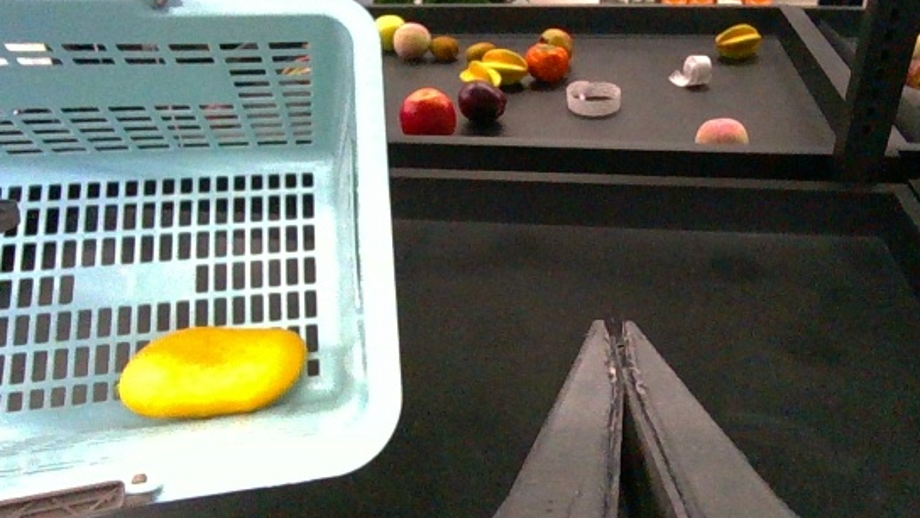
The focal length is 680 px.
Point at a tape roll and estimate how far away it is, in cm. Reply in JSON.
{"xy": [592, 95], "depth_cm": 124.0}
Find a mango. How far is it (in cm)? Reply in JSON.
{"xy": [212, 373], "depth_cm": 45.0}
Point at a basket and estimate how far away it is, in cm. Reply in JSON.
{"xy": [366, 195], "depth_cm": 38.3}
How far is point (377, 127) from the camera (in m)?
0.394
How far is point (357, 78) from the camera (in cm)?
40.1
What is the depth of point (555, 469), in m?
0.068
